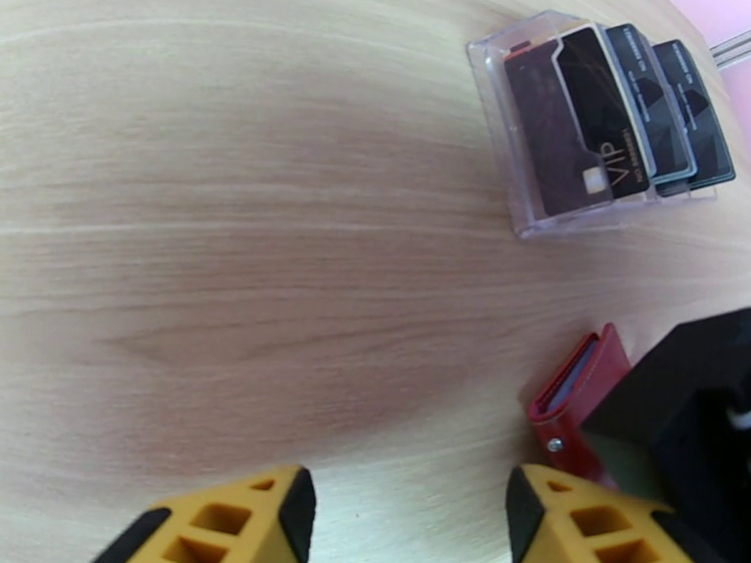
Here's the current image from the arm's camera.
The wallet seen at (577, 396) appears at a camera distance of 17 cm.
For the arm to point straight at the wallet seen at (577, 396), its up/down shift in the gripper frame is 4 cm down.
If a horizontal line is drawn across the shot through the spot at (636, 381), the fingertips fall below it.
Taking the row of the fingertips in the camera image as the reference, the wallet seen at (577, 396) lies above it.
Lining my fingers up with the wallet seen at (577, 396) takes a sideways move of 7 cm right.
